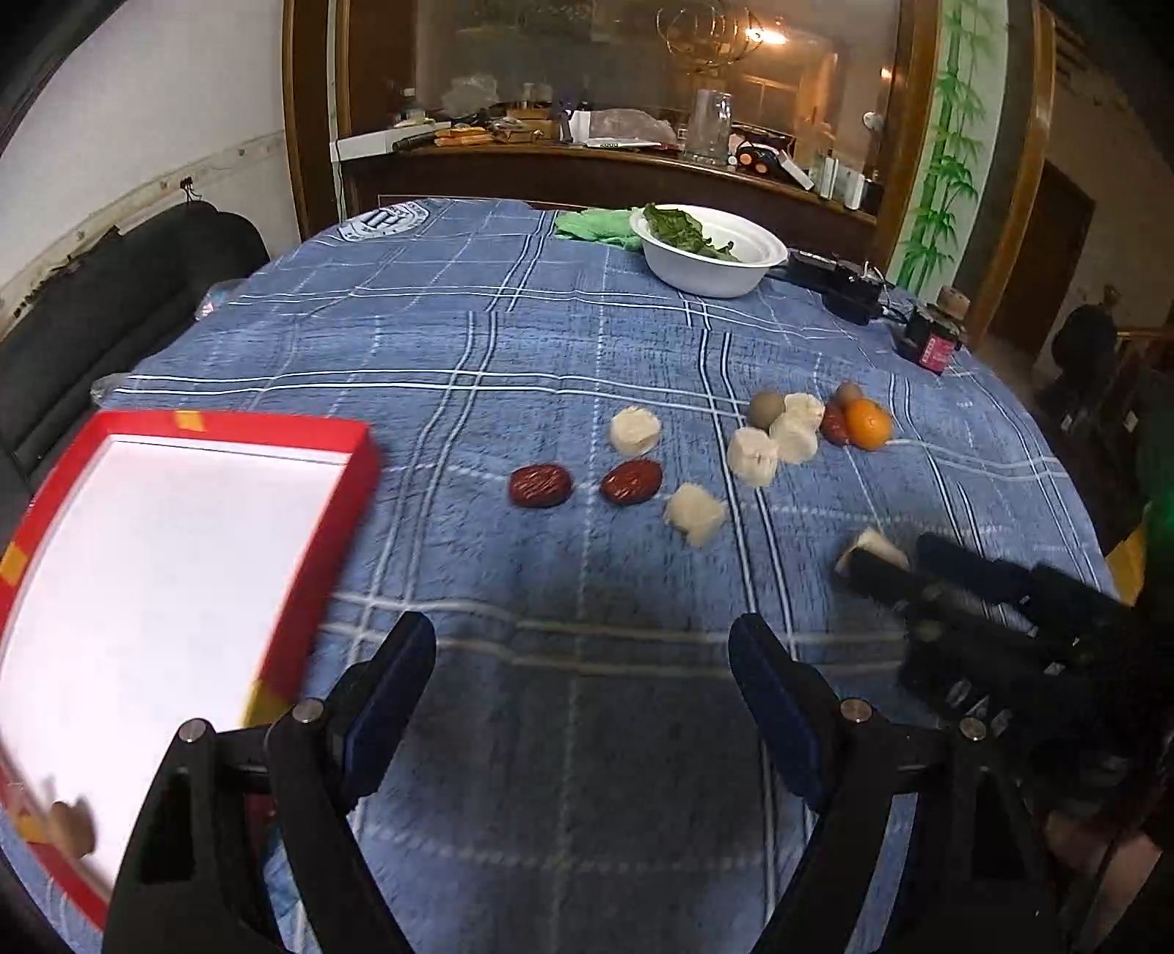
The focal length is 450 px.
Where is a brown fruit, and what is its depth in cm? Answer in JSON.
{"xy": [633, 481], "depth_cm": 18.6}
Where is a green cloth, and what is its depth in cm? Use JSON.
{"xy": [605, 227], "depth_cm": 42.8}
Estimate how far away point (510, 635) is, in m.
0.149
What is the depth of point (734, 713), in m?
0.134
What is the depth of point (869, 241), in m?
0.546
